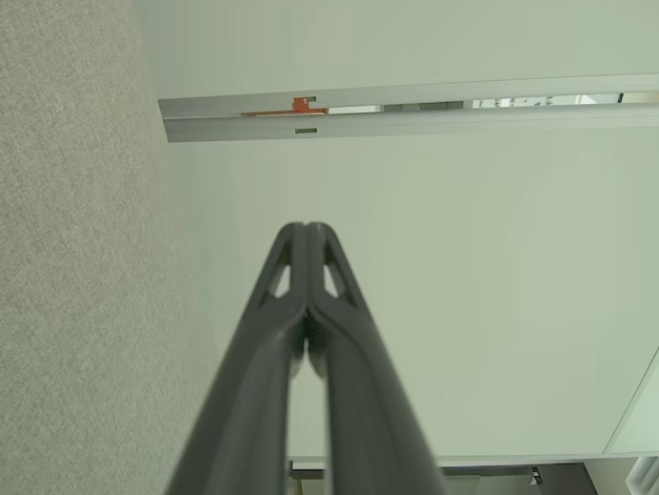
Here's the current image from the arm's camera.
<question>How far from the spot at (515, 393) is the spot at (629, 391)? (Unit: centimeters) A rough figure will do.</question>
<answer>26 centimeters</answer>
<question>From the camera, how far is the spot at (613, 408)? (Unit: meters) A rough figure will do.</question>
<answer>1.19 meters</answer>
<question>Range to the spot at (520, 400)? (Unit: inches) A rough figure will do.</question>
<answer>46 inches</answer>
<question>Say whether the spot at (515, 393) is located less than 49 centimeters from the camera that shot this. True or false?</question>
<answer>False</answer>
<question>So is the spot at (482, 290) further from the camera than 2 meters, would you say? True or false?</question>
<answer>False</answer>
